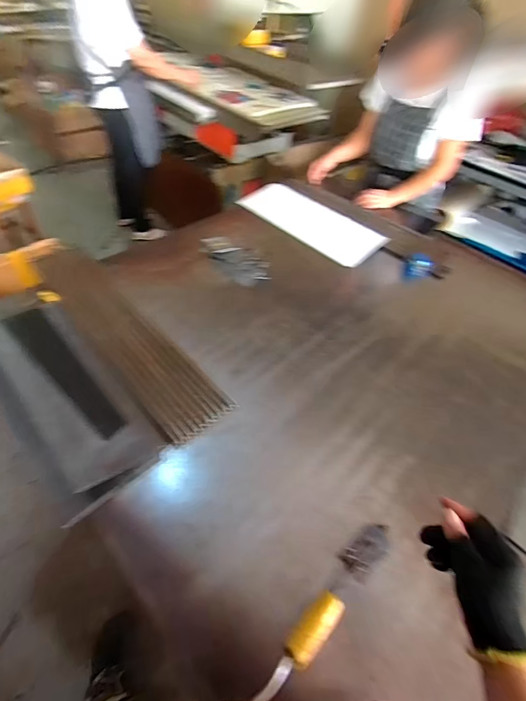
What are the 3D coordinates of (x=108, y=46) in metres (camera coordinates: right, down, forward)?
(-0.840, -1.649, 1.895)

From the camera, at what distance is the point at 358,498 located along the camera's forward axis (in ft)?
2.25

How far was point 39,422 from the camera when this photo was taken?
664 millimetres

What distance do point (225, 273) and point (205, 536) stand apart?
27.92 inches

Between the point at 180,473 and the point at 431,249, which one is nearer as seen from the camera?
the point at 180,473

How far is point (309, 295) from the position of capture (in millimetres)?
1010

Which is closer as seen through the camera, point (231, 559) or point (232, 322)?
point (231, 559)

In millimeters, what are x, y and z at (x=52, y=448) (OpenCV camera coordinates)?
(-394, 184, 637)

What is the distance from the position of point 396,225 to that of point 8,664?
6.845 ft

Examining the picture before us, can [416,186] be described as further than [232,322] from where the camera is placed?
Yes

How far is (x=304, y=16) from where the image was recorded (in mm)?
2168

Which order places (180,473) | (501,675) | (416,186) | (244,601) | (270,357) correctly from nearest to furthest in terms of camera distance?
(501,675), (244,601), (180,473), (270,357), (416,186)

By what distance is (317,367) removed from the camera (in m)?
0.88

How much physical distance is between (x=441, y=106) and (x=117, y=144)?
170.4 cm

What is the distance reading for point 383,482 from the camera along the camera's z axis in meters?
0.69

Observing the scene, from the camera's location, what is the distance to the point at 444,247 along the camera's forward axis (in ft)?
4.45

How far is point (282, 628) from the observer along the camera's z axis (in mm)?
554

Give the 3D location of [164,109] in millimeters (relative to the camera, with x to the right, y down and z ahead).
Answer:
(-566, -1377, 2000)

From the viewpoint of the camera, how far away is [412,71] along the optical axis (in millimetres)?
1265

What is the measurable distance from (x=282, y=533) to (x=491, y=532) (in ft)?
1.17

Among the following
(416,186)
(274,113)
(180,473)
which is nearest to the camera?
(180,473)

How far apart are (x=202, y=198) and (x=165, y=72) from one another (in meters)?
0.66

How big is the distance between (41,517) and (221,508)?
965mm
